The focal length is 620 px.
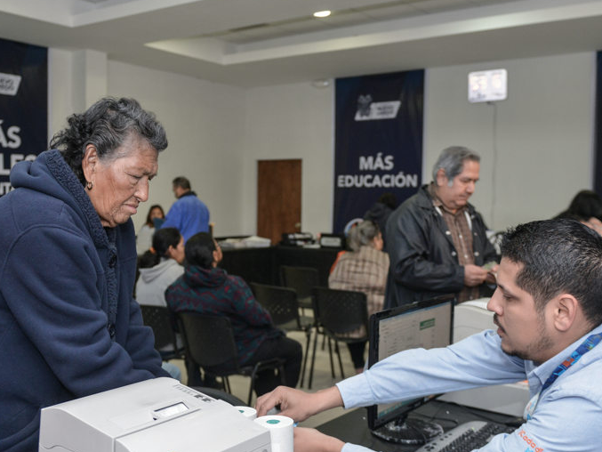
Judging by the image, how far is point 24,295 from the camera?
46.4 inches

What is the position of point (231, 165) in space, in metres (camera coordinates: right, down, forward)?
(-1.00, -0.88, 9.16)

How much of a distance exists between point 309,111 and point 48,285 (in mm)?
7767

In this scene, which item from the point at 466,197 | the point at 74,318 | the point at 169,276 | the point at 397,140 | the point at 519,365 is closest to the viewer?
the point at 74,318

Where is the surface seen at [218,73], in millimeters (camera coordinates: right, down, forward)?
(-1070, -1987, 8247)

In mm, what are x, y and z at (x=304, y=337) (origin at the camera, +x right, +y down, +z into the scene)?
(37, 1064, 5909)

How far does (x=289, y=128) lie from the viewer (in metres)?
8.96

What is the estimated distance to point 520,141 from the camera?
6.99 metres

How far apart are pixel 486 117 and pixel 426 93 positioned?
834 millimetres

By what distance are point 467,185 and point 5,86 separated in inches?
212

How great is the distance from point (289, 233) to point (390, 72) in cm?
249

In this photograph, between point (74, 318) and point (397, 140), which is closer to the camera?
point (74, 318)

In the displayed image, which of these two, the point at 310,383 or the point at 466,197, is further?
the point at 310,383

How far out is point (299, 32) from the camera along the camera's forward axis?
719cm

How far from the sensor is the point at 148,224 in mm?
7718

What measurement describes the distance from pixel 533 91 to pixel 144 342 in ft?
20.9

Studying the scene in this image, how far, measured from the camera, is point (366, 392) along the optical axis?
157 cm

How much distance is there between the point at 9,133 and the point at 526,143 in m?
5.57

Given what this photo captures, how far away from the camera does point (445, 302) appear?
6.69 feet

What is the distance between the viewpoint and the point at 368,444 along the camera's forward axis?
1712mm

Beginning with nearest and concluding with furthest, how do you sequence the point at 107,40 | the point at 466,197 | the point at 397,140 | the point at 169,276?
the point at 466,197 → the point at 169,276 → the point at 107,40 → the point at 397,140

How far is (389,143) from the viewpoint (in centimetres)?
792

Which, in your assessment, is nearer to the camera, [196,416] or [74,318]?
[196,416]
